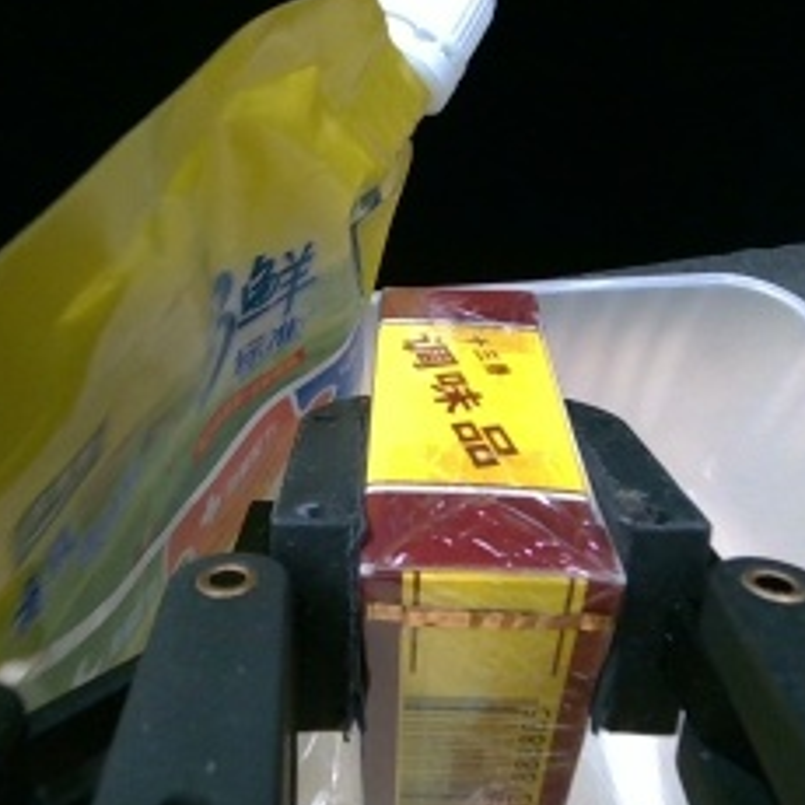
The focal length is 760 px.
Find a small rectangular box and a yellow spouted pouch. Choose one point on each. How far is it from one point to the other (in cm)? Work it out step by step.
Small rectangular box: pixel (491, 572), depth ≈ 7.0 cm
Yellow spouted pouch: pixel (64, 442), depth ≈ 8.3 cm
Difference in the image plane ≈ 4.6 cm
Depth difference = 8.3 − 7.0 = 1.3 cm
Straight-line distance = √(difference in the image plane² + depth difference²) = √(4.6² + 1.3²) = 4.8 cm
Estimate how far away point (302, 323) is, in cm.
13.9
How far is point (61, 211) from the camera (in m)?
0.071
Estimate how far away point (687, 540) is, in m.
0.074
